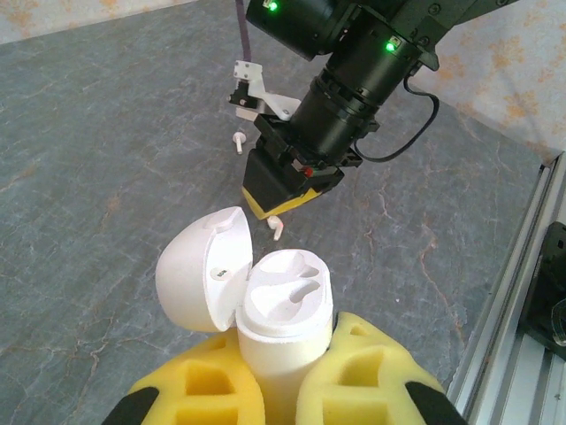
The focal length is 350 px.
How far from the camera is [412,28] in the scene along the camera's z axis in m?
0.214

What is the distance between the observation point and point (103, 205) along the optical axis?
35.6 cm

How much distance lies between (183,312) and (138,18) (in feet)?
2.270

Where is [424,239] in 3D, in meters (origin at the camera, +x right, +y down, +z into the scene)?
(0.173, 0.031, 0.412)

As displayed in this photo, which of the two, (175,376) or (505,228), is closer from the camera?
(175,376)

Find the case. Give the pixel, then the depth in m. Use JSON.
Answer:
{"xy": [285, 305], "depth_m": 0.078}

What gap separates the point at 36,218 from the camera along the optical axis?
13.09 inches

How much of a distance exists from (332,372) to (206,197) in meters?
0.340

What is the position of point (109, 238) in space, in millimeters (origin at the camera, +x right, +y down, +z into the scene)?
(-164, 24, 334)

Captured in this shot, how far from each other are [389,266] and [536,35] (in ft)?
1.566

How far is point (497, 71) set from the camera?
60.5 centimetres

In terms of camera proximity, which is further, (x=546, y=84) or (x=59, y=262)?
(x=546, y=84)

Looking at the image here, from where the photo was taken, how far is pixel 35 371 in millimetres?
255

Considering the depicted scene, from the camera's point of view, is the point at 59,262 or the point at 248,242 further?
the point at 59,262

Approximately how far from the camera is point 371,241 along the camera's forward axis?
15.57 inches

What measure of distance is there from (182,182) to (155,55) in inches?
10.94

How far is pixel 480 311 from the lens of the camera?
0.364 metres

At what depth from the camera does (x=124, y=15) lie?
61.2 centimetres
